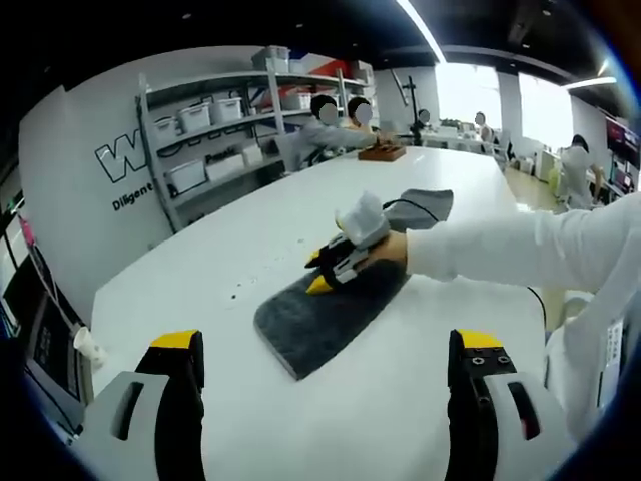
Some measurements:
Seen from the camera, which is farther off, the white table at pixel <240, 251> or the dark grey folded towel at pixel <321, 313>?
My answer is the white table.
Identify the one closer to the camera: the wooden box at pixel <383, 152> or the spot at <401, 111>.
The closer one is the wooden box at pixel <383, 152>.
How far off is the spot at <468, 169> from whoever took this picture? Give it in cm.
I'd estimate 95.7 cm.
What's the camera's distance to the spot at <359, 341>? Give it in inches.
Estimated at 11.4 in.
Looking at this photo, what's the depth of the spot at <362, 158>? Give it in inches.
52.1 in.
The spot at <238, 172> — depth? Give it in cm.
Approximately 205.4 cm.
